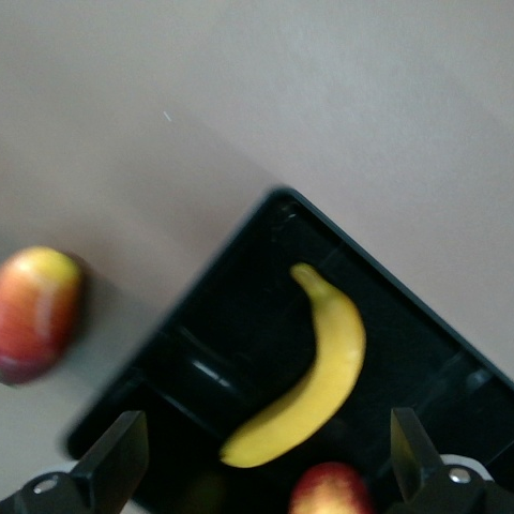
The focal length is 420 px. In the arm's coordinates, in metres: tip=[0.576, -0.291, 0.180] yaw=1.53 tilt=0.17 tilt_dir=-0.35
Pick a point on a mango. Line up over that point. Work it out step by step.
Mango: at (29, 312)
Going straight down, the gripper lands at: (296, 281)
Offset right in the picture ≈ -0.206 m
Offset up in the picture ≈ -0.011 m
Picture right, in the arm's axes = (cos(yaw), sin(yaw)) = (cos(1.53), sin(1.53)) = (0.041, 0.999)
Picture up, in the arm's axes = (-sin(yaw), cos(yaw)) = (-0.999, 0.041)
Move = offset right * picture right + offset up * picture up = -0.206 * (0.041, 0.999) + (-0.011) * (-0.999, 0.041) = (0.003, -0.206) m
Target = tip + move = (0.576, -0.291) + (0.003, -0.206) = (0.579, -0.497) m
Length of the move = sqrt(0.003^2 + (-0.206)^2) = 0.206 m
Lined up already (within 0.02 m)? 0.206 >= 0.02, so no
